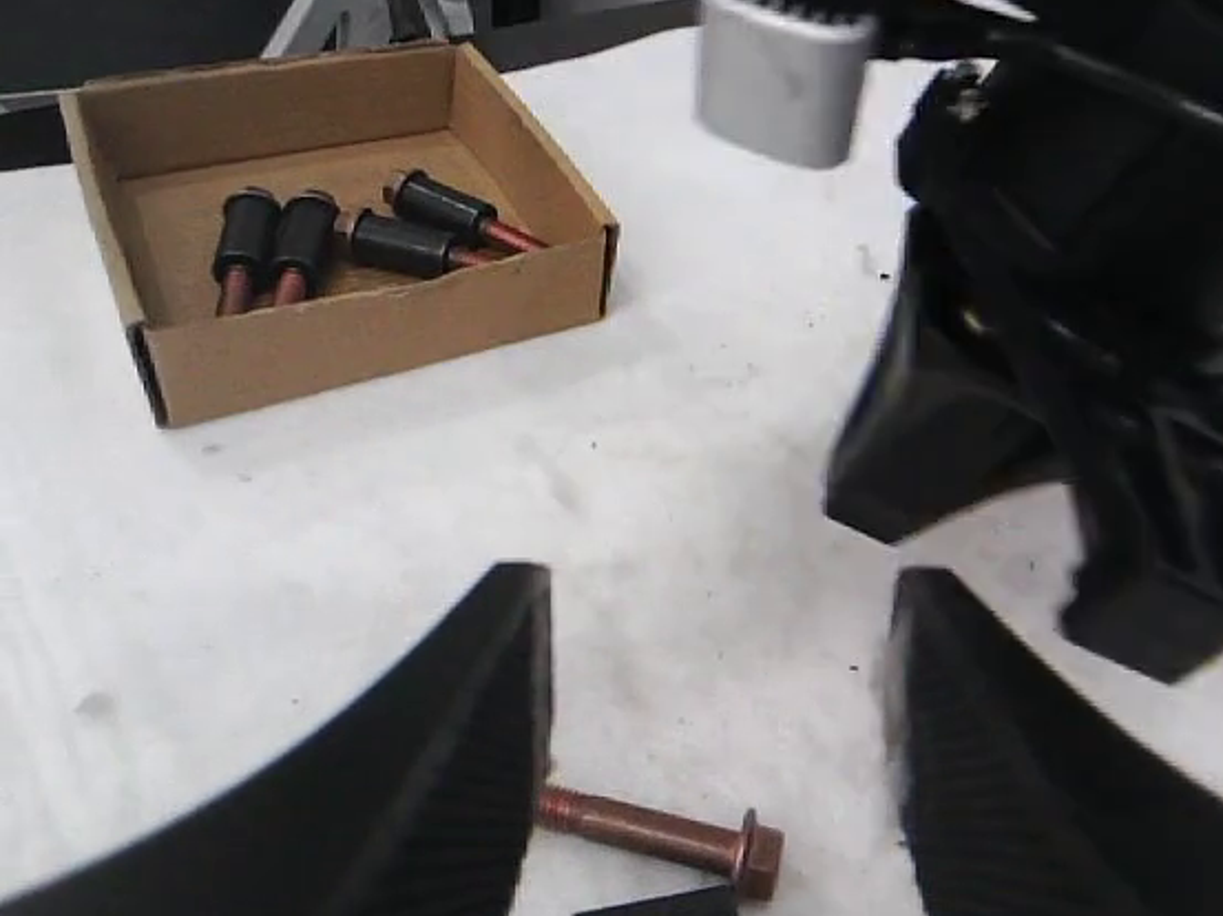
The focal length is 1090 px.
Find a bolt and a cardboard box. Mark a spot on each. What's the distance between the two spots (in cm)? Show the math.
Bolt: at (657, 833), depth ≈ 24.1 cm
Cardboard box: at (542, 167), depth ≈ 40.7 cm
Difference across the image ≈ 18.1 cm
Depth difference = 40.7 - 24.1 = 16.6 cm
Straight-line distance = √(difference across the image² + depth difference²) = √(18.1² + 16.6²) = 24.6 cm
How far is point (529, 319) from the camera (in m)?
0.375
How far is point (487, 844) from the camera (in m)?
0.096
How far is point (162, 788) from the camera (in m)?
0.248
